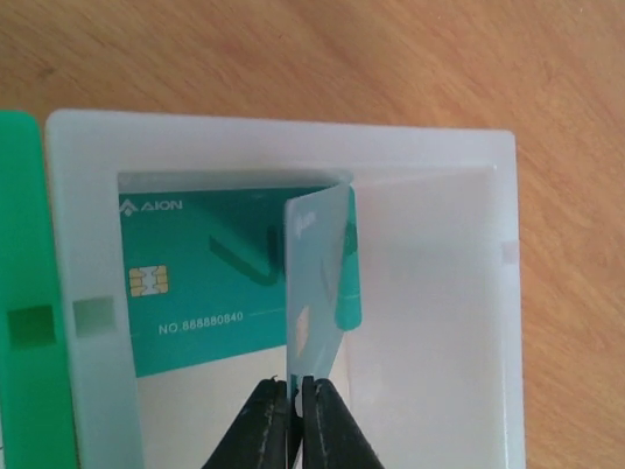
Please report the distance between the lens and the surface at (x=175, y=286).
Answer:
13.6 cm.
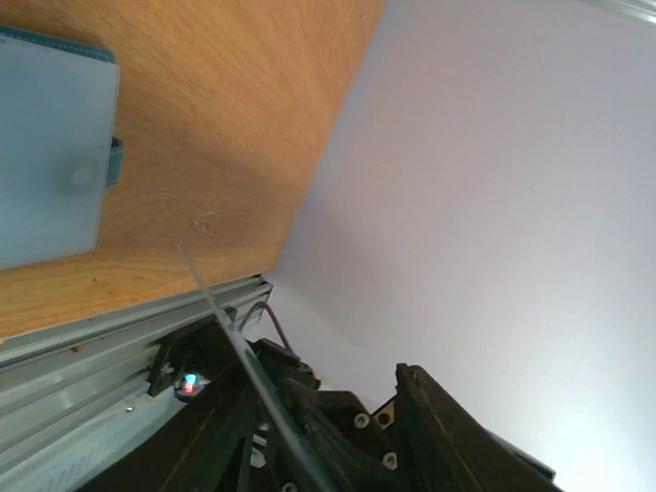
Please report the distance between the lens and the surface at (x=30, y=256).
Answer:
18.6 cm.
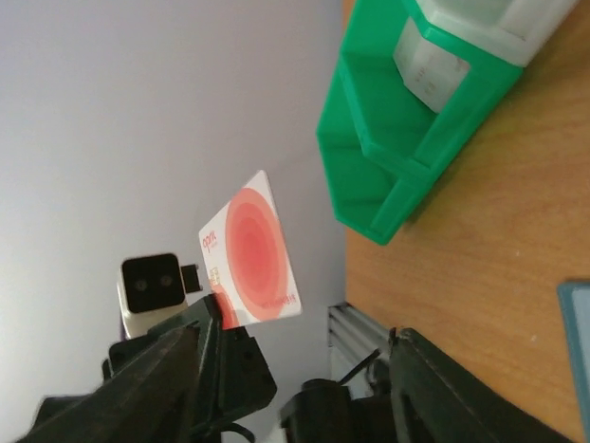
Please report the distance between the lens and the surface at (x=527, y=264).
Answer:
26.8 cm.
